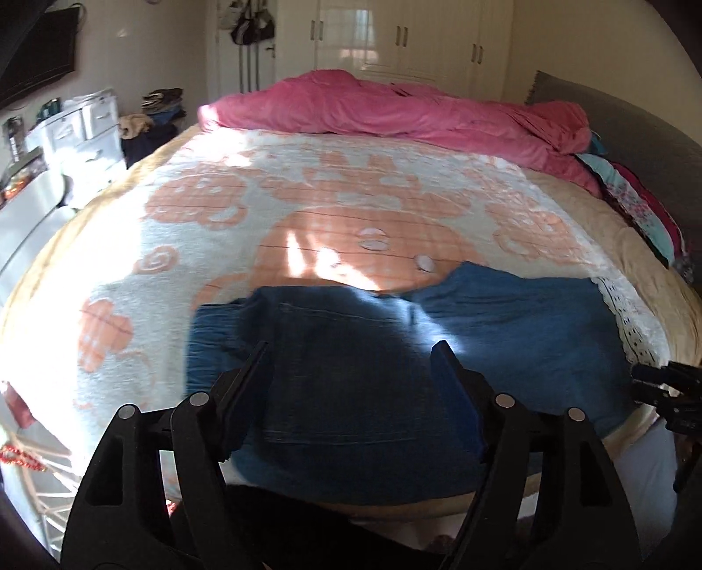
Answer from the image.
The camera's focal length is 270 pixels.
Would you say the spot at 470,343 is behind the spot at 179,112, depth-wise, from the camera's view? Format: JSON
Answer:
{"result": false}
Would you say the spot at 375,169 is behind the spot at 343,97, depth-wise, from the camera's view? Format: JSON
Answer:
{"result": false}
Would you say the spot at 170,84 is behind the spot at 500,327, depth-wise, from the camera's view? Format: JSON
Answer:
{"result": true}
How far from the camera would you say the spot at 531,307 is? [centimetres] Format: JSON
Answer:
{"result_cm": 25.1}
